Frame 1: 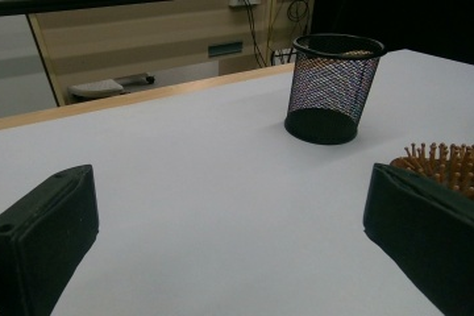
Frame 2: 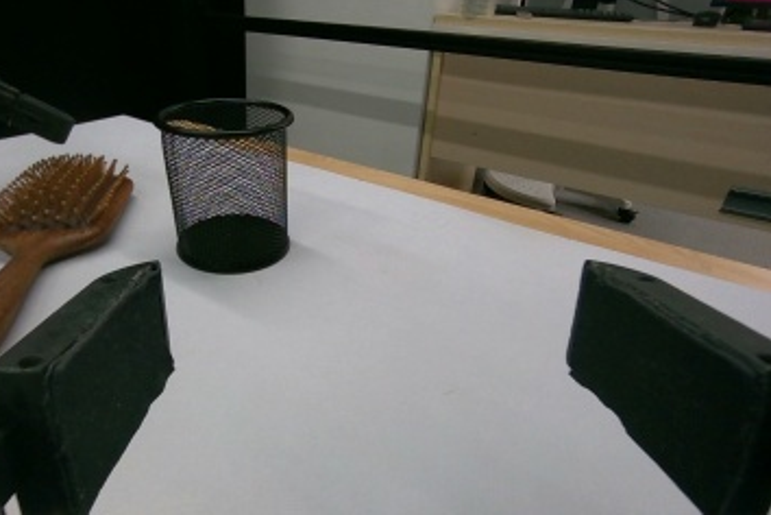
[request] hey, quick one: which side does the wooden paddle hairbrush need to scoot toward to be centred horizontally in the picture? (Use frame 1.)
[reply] left
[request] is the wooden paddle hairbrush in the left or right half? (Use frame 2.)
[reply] left
